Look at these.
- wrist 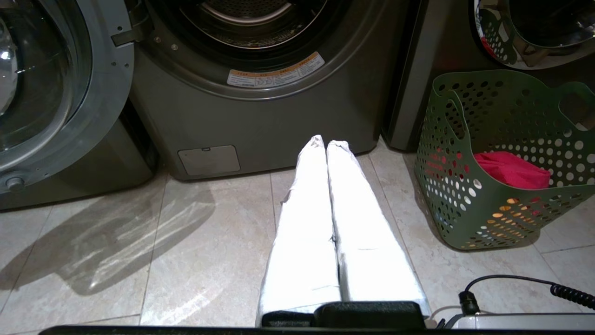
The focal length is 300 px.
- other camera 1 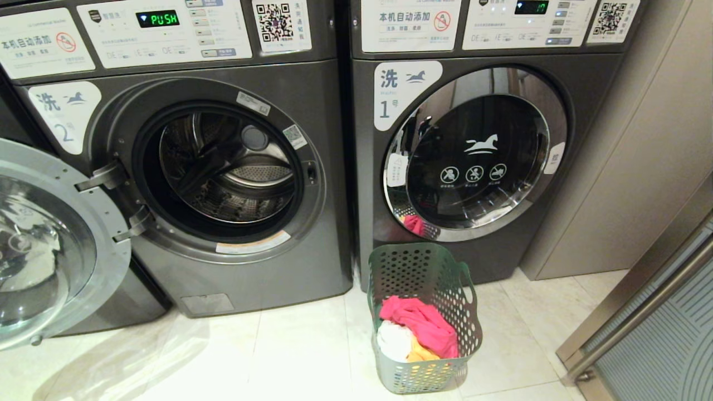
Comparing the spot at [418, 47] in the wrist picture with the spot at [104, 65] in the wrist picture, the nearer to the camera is the spot at [104, 65] in the wrist picture.
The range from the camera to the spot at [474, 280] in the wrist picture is 730 mm.
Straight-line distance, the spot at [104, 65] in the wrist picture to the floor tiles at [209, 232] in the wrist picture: 477 mm.
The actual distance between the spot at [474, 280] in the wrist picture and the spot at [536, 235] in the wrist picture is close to 239 mm.
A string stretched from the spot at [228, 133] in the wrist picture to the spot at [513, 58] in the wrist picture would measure 749 mm.
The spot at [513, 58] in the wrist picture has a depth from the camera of 753 mm.
